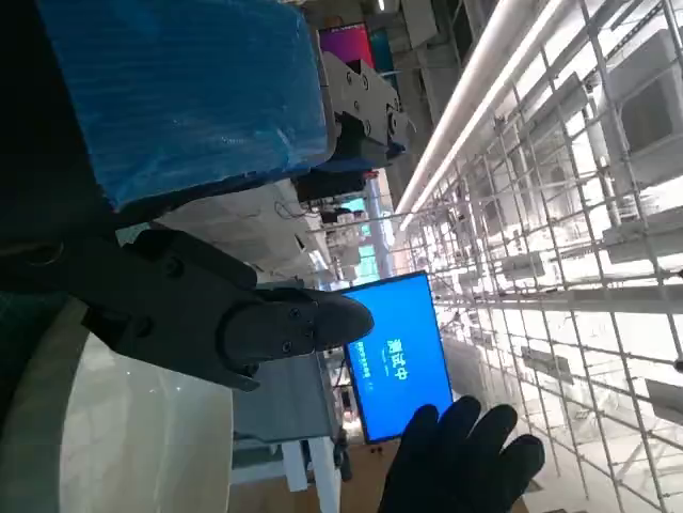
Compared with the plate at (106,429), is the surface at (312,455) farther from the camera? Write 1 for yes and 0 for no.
1
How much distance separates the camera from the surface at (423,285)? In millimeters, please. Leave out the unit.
1419
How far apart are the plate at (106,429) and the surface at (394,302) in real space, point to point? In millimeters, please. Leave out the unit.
1174
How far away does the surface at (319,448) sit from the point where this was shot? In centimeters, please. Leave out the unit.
123.5
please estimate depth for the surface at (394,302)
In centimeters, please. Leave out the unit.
142.6
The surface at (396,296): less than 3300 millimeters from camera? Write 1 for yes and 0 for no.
1
